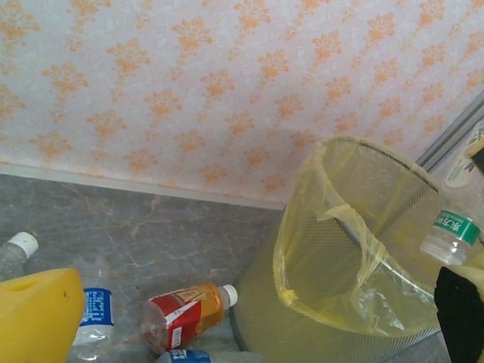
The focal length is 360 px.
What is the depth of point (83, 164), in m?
0.61
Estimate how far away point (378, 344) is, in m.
0.40
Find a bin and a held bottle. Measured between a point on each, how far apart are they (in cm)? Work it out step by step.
Bin: pixel (357, 269), depth ≈ 32.9 cm
Held bottle: pixel (454, 235), depth ≈ 36.1 cm
Difference across the image ≈ 11.0 cm
Depth difference = 36.1 - 32.9 = 3.2 cm
Total distance = √(difference across the image² + depth difference²) = √(11.0² + 3.2²) = 11.5 cm
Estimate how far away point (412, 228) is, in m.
0.54
